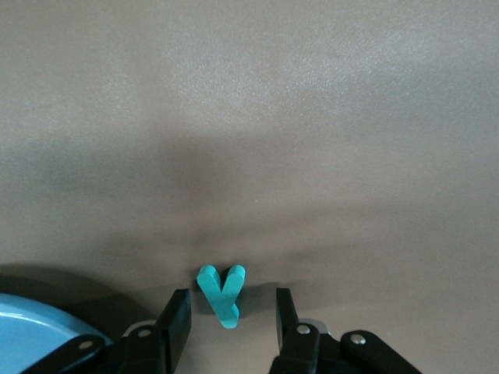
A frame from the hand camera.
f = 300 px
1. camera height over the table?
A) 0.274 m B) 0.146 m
B) 0.146 m
